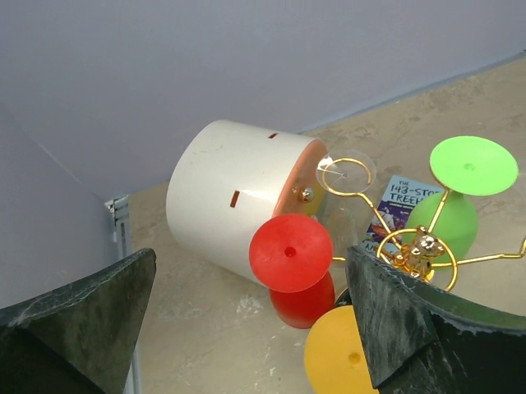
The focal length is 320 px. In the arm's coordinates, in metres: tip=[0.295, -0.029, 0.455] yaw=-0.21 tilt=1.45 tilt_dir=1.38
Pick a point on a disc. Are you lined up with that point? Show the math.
Disc: at (291, 248)
Spot straight below the gripper: (305, 374)
Offset right in the image ≈ 0.010 m (measured parallel to the ground, though from here the point appears left of the landing spot)
Offset up in the image ≈ 0.067 m
Image right, in the arm's axes = (cos(yaw), sin(yaw)) = (cos(-0.21), sin(-0.21)) = (0.978, -0.208)
Image up, in the arm's axes = (-sin(yaw), cos(yaw)) = (0.208, 0.978)
Move = offset right × image right + offset up × image up = 0.010 × (0.978, -0.208) + 0.067 × (0.208, 0.978) = (0.024, 0.063) m
New position = tip + move = (0.295, -0.029) + (0.024, 0.063) = (0.319, 0.034) m
Length of the move = √(0.024² + 0.063²) = 0.067 m
Lined up (within 0.02 m)? 0.067 ≥ 0.02, so no
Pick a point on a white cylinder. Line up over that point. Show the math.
White cylinder: at (242, 176)
Spot straight below the gripper: (305, 374)
Offset right in the image ≈ -0.051 m
Offset up in the image ≈ 0.200 m
Image right, in the arm's axes = (cos(yaw), sin(yaw)) = (cos(-0.21), sin(-0.21)) = (0.978, -0.208)
Image up, in the arm's axes = (-sin(yaw), cos(yaw)) = (0.208, 0.978)
Move = offset right × image right + offset up × image up = -0.051 × (0.978, -0.208) + 0.200 × (0.208, 0.978) = (-0.008, 0.206) m
New position = tip + move = (0.295, -0.029) + (-0.008, 0.206) = (0.287, 0.177) m
Length of the move = √((-0.008)² + 0.206²) = 0.206 m
Lined up to begin with (within 0.02 m)? 0.206 ≥ 0.02, so no
